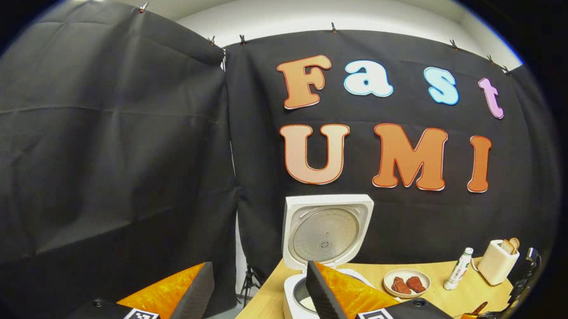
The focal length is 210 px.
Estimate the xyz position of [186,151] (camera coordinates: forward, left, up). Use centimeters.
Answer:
(75.7, 39.2, 4.3)

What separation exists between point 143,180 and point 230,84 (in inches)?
29.94

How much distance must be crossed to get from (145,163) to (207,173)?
0.327 meters

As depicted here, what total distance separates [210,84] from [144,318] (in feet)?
3.576

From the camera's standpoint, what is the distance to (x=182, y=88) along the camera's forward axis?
0.766 meters

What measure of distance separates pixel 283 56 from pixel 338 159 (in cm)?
66.6

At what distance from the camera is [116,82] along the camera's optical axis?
18.14 inches

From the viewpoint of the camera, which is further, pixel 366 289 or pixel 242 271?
pixel 242 271

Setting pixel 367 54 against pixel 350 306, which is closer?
pixel 350 306

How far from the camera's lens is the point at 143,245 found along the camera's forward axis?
1.671 feet

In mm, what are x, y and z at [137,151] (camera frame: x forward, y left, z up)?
(544, 479, 44)

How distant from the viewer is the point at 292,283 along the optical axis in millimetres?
453

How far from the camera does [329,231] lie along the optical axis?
0.471 m

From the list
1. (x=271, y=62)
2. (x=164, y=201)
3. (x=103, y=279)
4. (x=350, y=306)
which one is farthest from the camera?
(x=271, y=62)

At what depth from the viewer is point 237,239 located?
43.46 inches

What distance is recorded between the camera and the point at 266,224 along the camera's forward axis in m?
1.050

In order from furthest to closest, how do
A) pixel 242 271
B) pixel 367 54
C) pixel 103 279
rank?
pixel 242 271 > pixel 367 54 > pixel 103 279

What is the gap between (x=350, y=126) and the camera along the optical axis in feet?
2.766

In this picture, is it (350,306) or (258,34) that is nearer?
(350,306)

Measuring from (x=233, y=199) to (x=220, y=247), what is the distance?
0.311 m

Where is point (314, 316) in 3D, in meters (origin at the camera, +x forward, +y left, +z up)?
(0.307, -0.080, -0.375)

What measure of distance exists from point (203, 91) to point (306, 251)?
89.5 cm

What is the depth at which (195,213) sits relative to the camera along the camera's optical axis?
781mm
